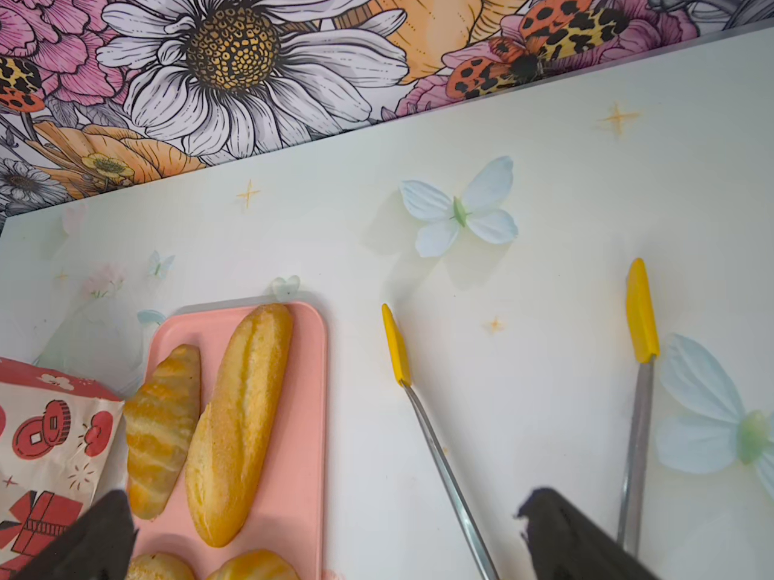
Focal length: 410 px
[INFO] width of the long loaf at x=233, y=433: 0.064 metres
